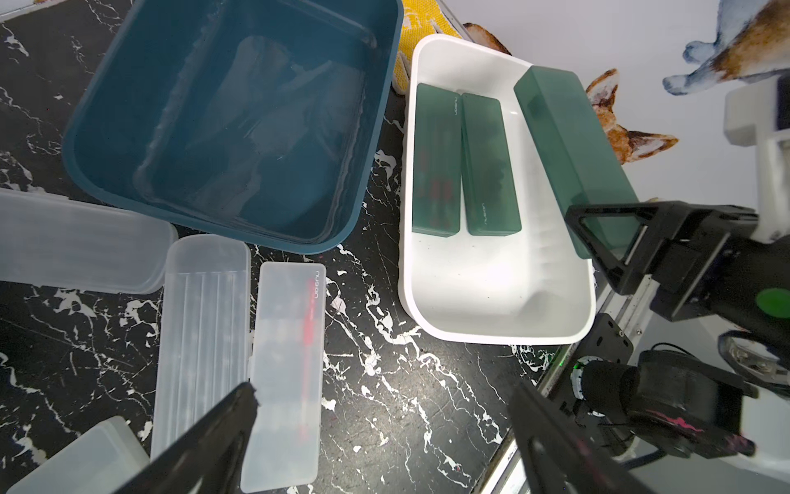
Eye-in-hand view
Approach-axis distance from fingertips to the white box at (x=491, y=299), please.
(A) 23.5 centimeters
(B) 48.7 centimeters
(A) 23.5 centimeters
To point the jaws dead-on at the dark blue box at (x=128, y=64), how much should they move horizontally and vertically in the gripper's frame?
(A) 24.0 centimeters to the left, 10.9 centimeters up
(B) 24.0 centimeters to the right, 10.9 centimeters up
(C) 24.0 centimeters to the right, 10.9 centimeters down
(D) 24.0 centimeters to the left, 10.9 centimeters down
(A) 24.0 centimeters to the left, 10.9 centimeters up
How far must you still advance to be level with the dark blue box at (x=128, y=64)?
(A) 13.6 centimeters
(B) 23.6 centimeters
(B) 23.6 centimeters
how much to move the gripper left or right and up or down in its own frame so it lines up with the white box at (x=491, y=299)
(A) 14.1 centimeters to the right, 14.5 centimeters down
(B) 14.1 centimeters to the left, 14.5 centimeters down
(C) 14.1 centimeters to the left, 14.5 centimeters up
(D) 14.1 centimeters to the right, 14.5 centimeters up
(A) 14.1 centimeters to the right, 14.5 centimeters down
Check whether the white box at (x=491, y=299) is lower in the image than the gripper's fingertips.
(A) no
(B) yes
(A) no
